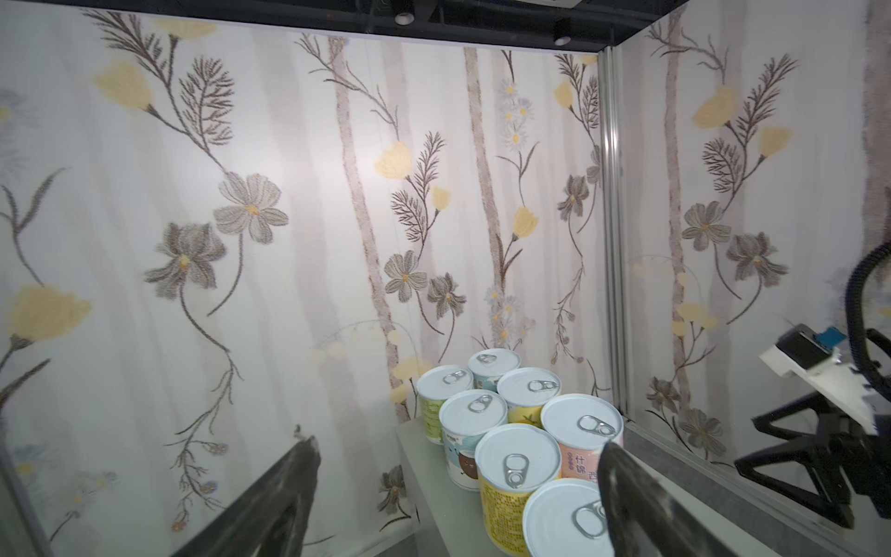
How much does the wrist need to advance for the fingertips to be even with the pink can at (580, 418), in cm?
15.1 centimeters
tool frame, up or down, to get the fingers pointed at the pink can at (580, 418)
down
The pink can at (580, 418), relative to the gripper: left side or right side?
right
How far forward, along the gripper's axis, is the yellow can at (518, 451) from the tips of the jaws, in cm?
12.1 centimeters
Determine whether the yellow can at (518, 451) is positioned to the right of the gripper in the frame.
yes
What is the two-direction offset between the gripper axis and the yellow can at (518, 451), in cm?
5.8 centimeters to the right, 17.0 centimeters down
